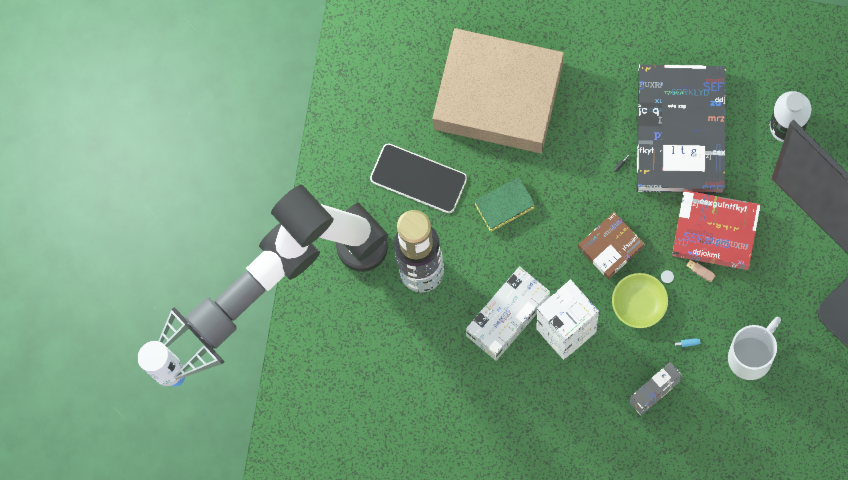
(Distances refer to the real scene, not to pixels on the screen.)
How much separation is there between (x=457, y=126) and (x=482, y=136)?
5.2 centimetres

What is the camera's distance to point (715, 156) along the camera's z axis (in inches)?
217.49

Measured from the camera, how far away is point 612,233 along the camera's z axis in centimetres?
550.7

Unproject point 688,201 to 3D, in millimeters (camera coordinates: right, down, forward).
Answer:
(441, -64, 5507)

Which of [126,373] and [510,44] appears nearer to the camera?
[510,44]

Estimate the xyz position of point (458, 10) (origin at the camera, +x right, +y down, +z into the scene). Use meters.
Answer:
(0.059, -0.391, 5.626)

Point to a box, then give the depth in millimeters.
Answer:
(611,245), 5503 millimeters

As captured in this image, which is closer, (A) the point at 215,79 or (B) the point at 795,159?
(B) the point at 795,159

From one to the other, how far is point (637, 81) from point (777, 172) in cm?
37.0

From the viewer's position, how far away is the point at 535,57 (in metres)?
5.528

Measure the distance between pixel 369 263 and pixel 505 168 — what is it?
28.6cm

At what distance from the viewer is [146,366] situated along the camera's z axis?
511.5cm

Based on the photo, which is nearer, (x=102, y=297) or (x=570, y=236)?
(x=570, y=236)

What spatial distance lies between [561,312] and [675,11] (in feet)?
2.037

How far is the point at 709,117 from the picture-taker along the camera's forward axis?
5.539m

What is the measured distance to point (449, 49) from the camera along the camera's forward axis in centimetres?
553.6

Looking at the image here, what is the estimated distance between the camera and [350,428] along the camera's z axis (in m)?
5.478

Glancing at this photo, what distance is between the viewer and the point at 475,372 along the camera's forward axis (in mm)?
5492

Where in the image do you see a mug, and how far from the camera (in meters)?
(753,350), 5.483 meters
